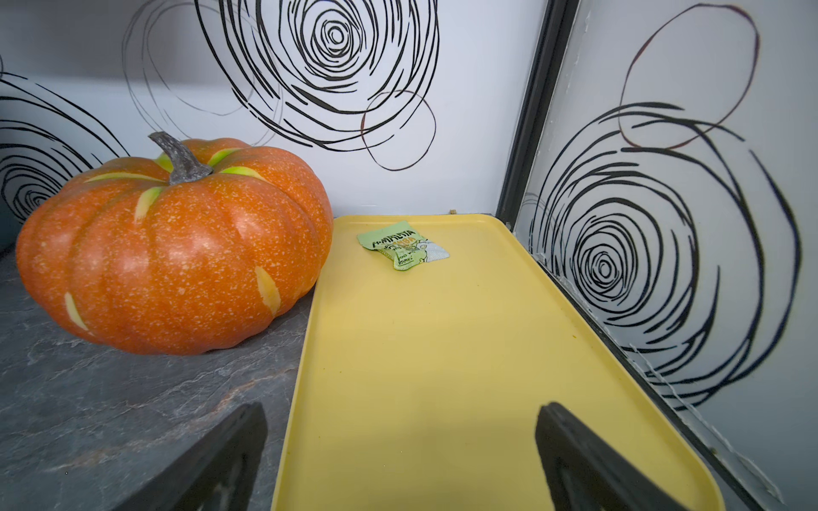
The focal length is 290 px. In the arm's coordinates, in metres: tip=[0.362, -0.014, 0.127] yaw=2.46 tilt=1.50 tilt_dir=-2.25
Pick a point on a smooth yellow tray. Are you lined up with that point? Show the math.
Smooth yellow tray: at (443, 353)
Where the gripper would land if it went straight down: below the image
Offset right in the image ≈ 0.038 m
Offset up in the image ≈ 0.123 m
Image right, in the arm's axes = (cos(yaw), sin(yaw)) = (cos(2.46), sin(2.46)) = (-0.777, 0.630)
Image up, in the arm's axes = (-sin(yaw), cos(yaw)) = (-0.630, -0.777)
Move = offset right × image right + offset up × image up = 0.038 × (-0.777, 0.630) + 0.123 × (-0.630, -0.777) = (-0.107, -0.072) m
New position = tip + move = (0.362, -0.014) + (-0.107, -0.072) = (0.255, -0.086) m
Length of the move = √((-0.107)² + (-0.072)²) = 0.129 m
Lined up (within 0.02 m)? 0.129 ≥ 0.02, so no
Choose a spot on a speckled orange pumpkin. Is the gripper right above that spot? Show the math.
Speckled orange pumpkin: at (177, 265)
Where the gripper would land if it went straight down: below the image
Offset right in the image ≈ -0.145 m
Offset up in the image ≈ 0.096 m
Image right, in the arm's axes = (cos(yaw), sin(yaw)) = (cos(2.46), sin(2.46)) = (-0.777, 0.630)
Image up, in the arm's axes = (-sin(yaw), cos(yaw)) = (-0.630, -0.777)
Move = offset right × image right + offset up × image up = -0.145 × (-0.777, 0.630) + 0.096 × (-0.630, -0.777) = (0.052, -0.166) m
New position = tip + move = (0.362, -0.014) + (0.052, -0.166) = (0.414, -0.180) m
Length of the move = √(0.052² + (-0.166)²) = 0.174 m
Lined up (within 0.02 m)? 0.174 ≥ 0.02, so no
